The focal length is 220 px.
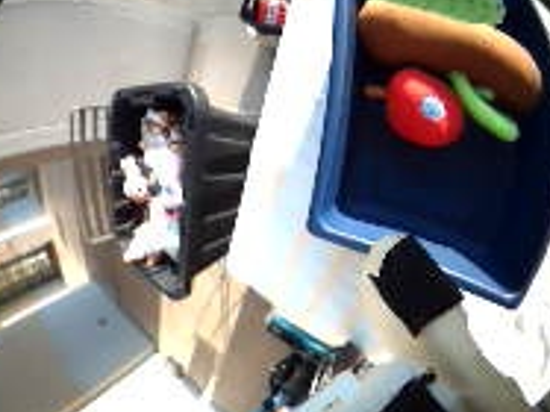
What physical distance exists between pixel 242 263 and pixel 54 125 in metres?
1.086

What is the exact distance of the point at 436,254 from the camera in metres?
0.201

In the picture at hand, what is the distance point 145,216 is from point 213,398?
284.8cm

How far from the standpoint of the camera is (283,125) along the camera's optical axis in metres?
0.317

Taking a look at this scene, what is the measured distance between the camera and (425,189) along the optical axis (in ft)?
0.819

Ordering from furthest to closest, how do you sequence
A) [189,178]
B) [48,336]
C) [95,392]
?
[48,336] > [95,392] > [189,178]

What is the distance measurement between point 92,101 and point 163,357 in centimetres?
328.8

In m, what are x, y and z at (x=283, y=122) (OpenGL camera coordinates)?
(0.015, 0.119, -0.316)

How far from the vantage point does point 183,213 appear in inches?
17.51

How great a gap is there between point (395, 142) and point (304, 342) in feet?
1.424

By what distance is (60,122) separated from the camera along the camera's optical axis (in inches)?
28.07

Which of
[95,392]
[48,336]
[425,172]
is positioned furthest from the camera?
[48,336]

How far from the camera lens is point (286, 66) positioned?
29.5 centimetres

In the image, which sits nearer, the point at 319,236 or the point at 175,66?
the point at 319,236

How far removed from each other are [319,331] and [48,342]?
159.11 inches

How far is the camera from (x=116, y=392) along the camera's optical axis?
1.724m

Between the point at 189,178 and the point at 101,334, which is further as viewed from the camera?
the point at 101,334

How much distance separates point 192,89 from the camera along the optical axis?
0.378m

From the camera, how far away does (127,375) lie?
201.5 cm

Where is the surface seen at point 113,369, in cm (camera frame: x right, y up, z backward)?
(-216.0, -215.9, -196.5)

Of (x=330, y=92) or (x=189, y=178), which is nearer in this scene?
(x=330, y=92)

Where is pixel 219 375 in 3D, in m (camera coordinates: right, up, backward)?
(-0.553, -1.813, -1.904)

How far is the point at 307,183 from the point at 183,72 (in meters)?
1.368
